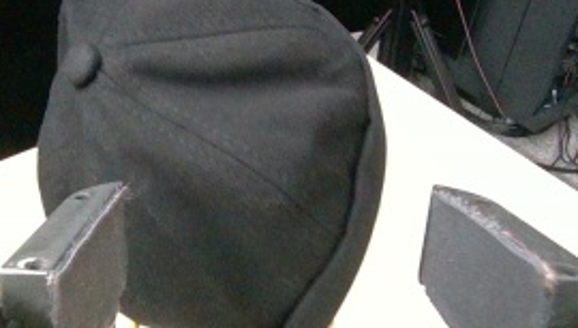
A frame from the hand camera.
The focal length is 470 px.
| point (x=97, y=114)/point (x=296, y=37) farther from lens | Point (x=296, y=37) |
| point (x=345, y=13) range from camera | 1441 millimeters |
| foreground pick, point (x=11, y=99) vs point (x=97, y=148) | Point (x=97, y=148) |
